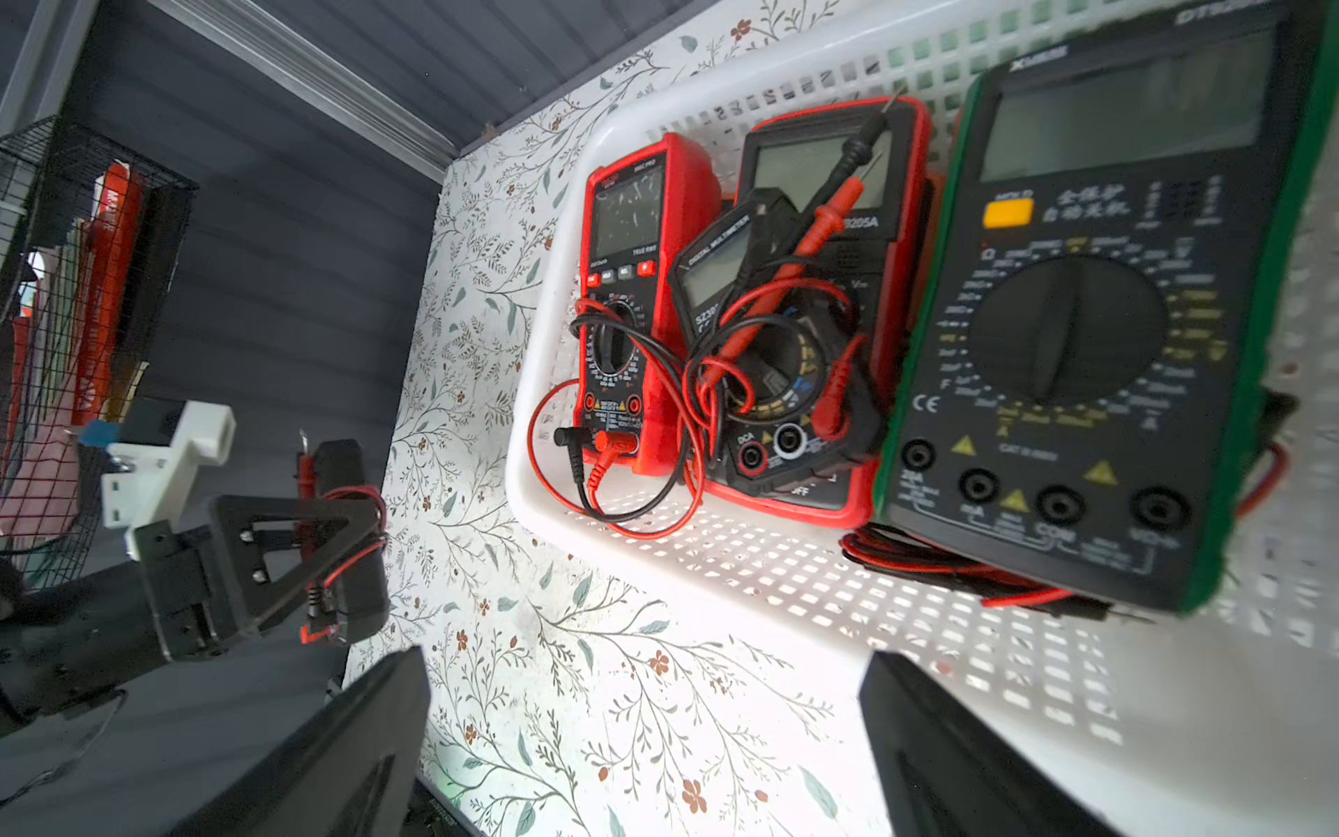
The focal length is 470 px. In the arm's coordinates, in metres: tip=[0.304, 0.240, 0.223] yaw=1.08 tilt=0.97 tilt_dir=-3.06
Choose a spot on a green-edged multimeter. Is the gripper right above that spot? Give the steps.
Green-edged multimeter: at (1086, 326)
Spot straight below the gripper: (837, 627)
Gap right in the picture ~ 0.089 m
Gap up in the picture ~ 0.085 m
Picture right, in the arm's axes = (cos(yaw), sin(yaw)) = (cos(1.08), sin(1.08)) = (0.471, 0.882)
Picture up, in the arm's axes = (-sin(yaw), cos(yaw)) = (-0.882, 0.471)
Move = gap right * picture right + gap up * picture up = 0.089 * (0.471, 0.882) + 0.085 * (-0.882, 0.471) = (-0.033, 0.119) m
New position = tip + move = (0.304, 0.240) + (-0.033, 0.119) = (0.271, 0.359) m
Length of the move = sqrt((-0.033)**2 + 0.119**2) = 0.123 m
Lined up (within 0.02 m)? 0.123 >= 0.02, so no
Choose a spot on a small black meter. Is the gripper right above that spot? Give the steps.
Small black meter: at (713, 268)
Spot straight below the gripper: (837, 627)
Gap right in the picture ~ -0.031 m
Gap up in the picture ~ 0.145 m
Picture right, in the arm's axes = (cos(yaw), sin(yaw)) = (cos(1.08), sin(1.08)) = (0.471, 0.882)
Picture up, in the arm's axes = (-sin(yaw), cos(yaw)) = (-0.882, 0.471)
Move = gap right * picture right + gap up * picture up = -0.031 * (0.471, 0.882) + 0.145 * (-0.882, 0.471) = (-0.142, 0.041) m
New position = tip + move = (0.304, 0.240) + (-0.142, 0.041) = (0.162, 0.281) m
Length of the move = sqrt((-0.142)**2 + 0.041**2) = 0.148 m
Lined up (within 0.02 m)? 0.148 >= 0.02, so no
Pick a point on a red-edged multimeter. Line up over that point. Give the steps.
Red-edged multimeter: at (892, 239)
Spot straight below the gripper: (837, 627)
Gap right in the picture ~ 0.038 m
Gap up in the picture ~ 0.151 m
Picture right, in the arm's axes = (cos(yaw), sin(yaw)) = (cos(1.08), sin(1.08)) = (0.471, 0.882)
Picture up, in the arm's axes = (-sin(yaw), cos(yaw)) = (-0.882, 0.471)
Move = gap right * picture right + gap up * picture up = 0.038 * (0.471, 0.882) + 0.151 * (-0.882, 0.471) = (-0.115, 0.105) m
New position = tip + move = (0.304, 0.240) + (-0.115, 0.105) = (0.189, 0.345) m
Length of the move = sqrt((-0.115)**2 + 0.105**2) = 0.156 m
Lined up before the move (within 0.02 m)? 0.156 >= 0.02, so no
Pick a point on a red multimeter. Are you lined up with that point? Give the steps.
Red multimeter: at (638, 291)
Spot straight below the gripper: (837, 627)
Gap right in the picture ~ -0.086 m
Gap up in the picture ~ 0.159 m
Picture right, in the arm's axes = (cos(yaw), sin(yaw)) = (cos(1.08), sin(1.08)) = (0.471, 0.882)
Picture up, in the arm's axes = (-sin(yaw), cos(yaw)) = (-0.882, 0.471)
Move = gap right * picture right + gap up * picture up = -0.086 * (0.471, 0.882) + 0.159 * (-0.882, 0.471) = (-0.181, -0.001) m
New position = tip + move = (0.304, 0.240) + (-0.181, -0.001) = (0.123, 0.239) m
Length of the move = sqrt((-0.181)**2 + (-0.001)**2) = 0.181 m
Lined up (within 0.02 m)? 0.181 >= 0.02, so no
